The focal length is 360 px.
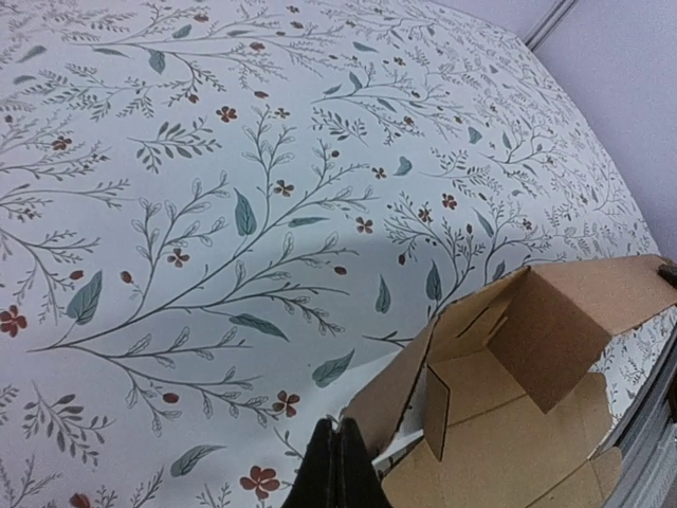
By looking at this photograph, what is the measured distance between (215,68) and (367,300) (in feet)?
0.76

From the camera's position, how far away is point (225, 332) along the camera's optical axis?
190mm

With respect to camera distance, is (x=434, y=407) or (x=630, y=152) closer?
(x=434, y=407)

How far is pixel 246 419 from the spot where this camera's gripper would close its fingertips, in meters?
0.10

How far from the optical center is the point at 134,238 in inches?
7.56

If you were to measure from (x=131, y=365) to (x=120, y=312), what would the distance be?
30 millimetres

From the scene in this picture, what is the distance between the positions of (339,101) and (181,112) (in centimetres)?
14.0

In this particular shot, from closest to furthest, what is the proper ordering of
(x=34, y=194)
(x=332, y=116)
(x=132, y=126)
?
(x=34, y=194), (x=132, y=126), (x=332, y=116)

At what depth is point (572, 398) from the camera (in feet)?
0.84

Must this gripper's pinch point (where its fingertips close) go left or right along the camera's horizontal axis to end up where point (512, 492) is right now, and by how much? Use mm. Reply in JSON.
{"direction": "right", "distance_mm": 128}

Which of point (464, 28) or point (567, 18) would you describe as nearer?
point (464, 28)

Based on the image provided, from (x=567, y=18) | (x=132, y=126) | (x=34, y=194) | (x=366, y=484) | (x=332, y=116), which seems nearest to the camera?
(x=366, y=484)

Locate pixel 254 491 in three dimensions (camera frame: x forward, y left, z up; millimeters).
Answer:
(156, 42, -127)

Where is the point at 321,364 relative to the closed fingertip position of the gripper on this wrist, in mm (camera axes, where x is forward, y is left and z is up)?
(108, 8, -14)

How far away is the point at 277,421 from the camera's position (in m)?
0.18

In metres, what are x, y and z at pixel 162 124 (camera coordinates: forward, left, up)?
(0.232, 0.126, 0.091)

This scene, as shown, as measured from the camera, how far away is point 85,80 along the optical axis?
0.22m

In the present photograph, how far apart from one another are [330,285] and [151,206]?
12.3 cm

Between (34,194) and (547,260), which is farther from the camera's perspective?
(547,260)

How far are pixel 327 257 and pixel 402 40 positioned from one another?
0.35m

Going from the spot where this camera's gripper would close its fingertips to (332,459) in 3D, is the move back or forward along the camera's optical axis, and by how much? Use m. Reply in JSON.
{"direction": "back", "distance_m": 0.020}

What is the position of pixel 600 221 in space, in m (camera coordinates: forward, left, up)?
(0.417, -0.377, 0.038)

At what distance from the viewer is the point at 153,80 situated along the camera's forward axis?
0.25m

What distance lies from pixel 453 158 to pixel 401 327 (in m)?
0.19

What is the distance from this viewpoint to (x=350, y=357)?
209 mm

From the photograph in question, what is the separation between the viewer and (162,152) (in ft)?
0.73

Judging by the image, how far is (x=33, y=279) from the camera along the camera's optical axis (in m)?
0.16
